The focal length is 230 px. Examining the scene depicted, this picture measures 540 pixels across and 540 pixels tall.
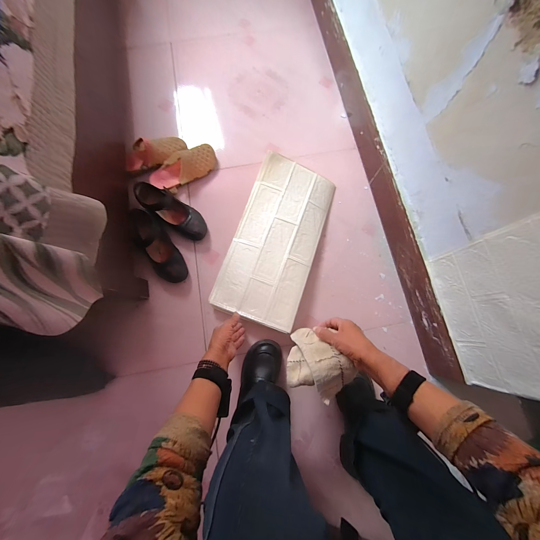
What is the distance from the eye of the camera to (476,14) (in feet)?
1.261

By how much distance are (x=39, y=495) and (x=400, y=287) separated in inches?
42.27

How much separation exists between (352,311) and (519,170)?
17.82 inches

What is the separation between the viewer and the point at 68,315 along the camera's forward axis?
14.46 inches

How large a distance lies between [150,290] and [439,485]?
2.349 feet

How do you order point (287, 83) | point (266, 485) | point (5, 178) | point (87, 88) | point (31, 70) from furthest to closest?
1. point (287, 83)
2. point (87, 88)
3. point (31, 70)
4. point (5, 178)
5. point (266, 485)

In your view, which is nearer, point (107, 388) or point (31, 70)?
point (31, 70)

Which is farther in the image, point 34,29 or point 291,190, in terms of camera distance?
point 291,190

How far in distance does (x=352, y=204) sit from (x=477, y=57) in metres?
0.402

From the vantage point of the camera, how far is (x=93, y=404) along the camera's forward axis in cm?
62.1

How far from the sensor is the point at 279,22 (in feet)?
3.038

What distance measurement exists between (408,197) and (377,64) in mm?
376

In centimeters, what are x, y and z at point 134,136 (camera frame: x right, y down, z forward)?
(-45.8, -45.0, 78.8)

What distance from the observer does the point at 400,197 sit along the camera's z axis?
633 mm

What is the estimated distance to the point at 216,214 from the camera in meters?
0.764

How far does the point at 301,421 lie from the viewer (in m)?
0.623

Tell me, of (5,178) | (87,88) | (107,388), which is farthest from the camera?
(87,88)

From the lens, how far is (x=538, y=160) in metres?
0.339

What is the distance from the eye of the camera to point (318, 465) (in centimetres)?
59.5

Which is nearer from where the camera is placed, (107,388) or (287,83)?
(107,388)

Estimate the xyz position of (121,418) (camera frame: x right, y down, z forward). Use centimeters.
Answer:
(-40.1, 40.0, 63.0)

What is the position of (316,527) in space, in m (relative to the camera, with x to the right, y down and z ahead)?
(0.044, 0.247, 0.224)
